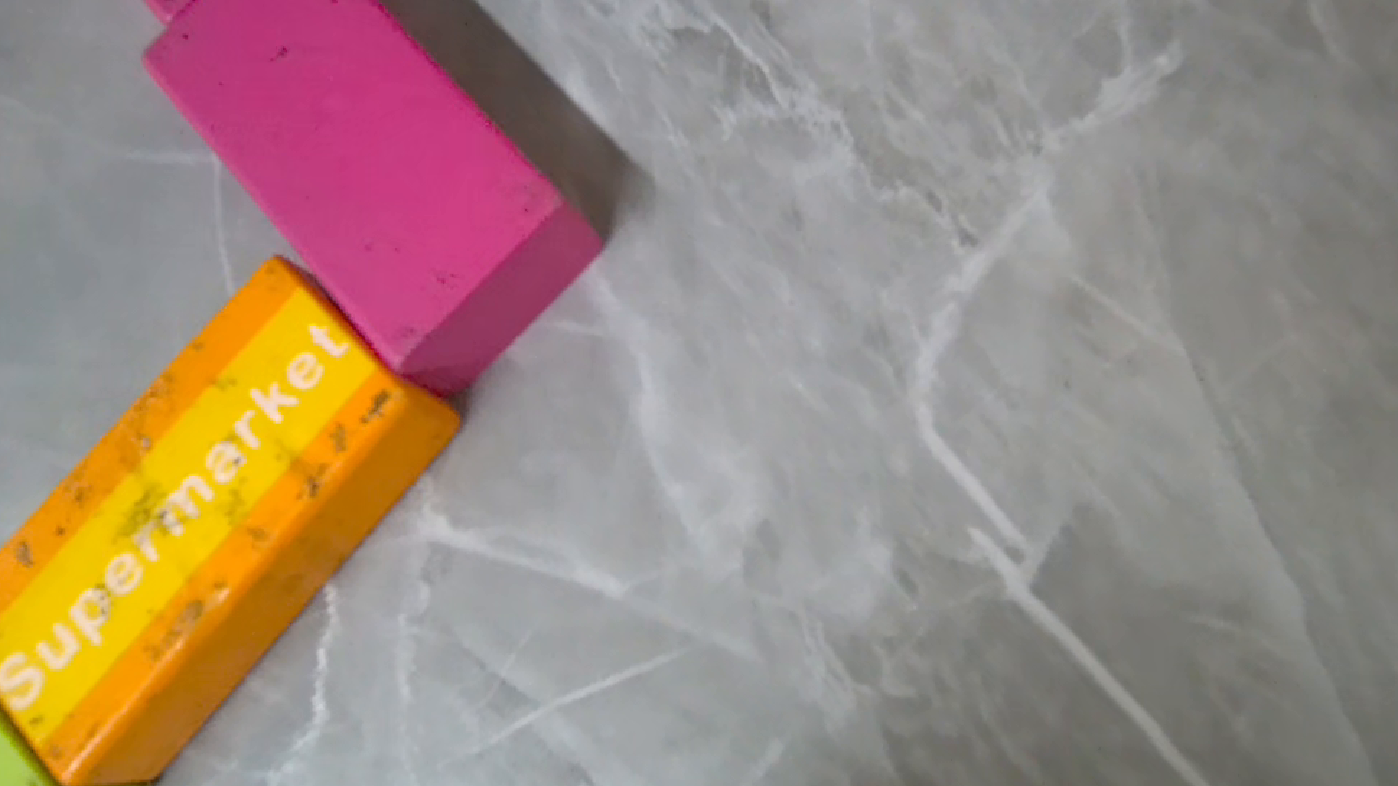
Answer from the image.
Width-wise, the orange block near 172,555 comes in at 0.031 m.
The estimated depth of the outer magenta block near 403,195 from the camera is 0.123 m.
